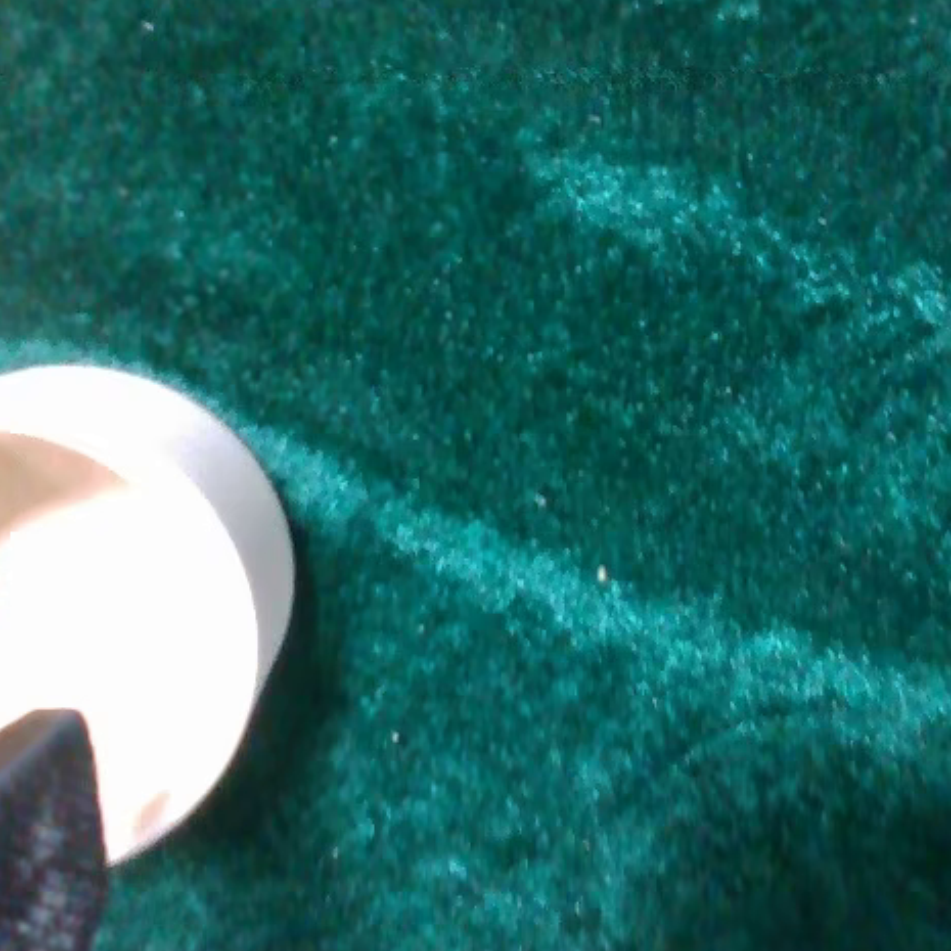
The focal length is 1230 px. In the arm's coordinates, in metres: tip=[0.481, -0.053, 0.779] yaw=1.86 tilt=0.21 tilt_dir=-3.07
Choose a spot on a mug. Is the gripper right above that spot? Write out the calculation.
Mug: pixel (86, 547)
Going straight down, the gripper lands at: (542, 616)
Offset right in the image ≈ -0.060 m
Offset up in the image ≈ 0.013 m
Image right, in the arm's axes = (cos(yaw), sin(yaw)) = (cos(1.86), sin(1.86)) = (-0.285, 0.958)
Image up, in the arm's axes = (-sin(yaw), cos(yaw)) = (-0.958, -0.285)
Move = offset right × image right + offset up × image up = -0.060 × (-0.285, 0.958) + 0.013 × (-0.958, -0.285) = (0.005, -0.061) m
Goal = tip + move = (0.481, -0.053) + (0.005, -0.061) = (0.486, -0.114) m
Distance to move = √(0.005² + (-0.061)²) = 0.061 m
Lined up (within 0.02 m)? 0.061 ≥ 0.02, so no
